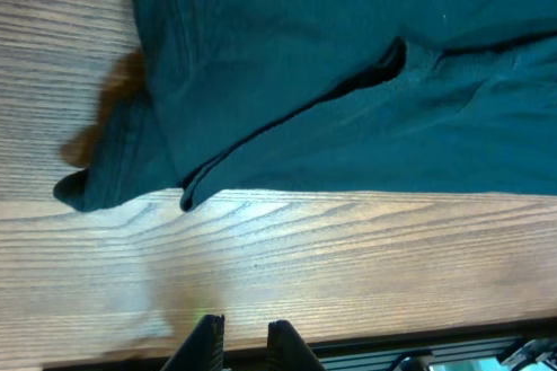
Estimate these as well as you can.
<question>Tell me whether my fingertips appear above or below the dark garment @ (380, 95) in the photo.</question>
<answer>In the photo, the fingertips are below the dark garment @ (380, 95).</answer>
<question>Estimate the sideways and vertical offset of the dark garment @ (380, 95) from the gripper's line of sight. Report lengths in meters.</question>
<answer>Move 0.073 m right and 0.038 m up.</answer>
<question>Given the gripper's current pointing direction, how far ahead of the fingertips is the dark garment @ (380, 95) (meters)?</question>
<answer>The dark garment @ (380, 95): 0.136 m.</answer>
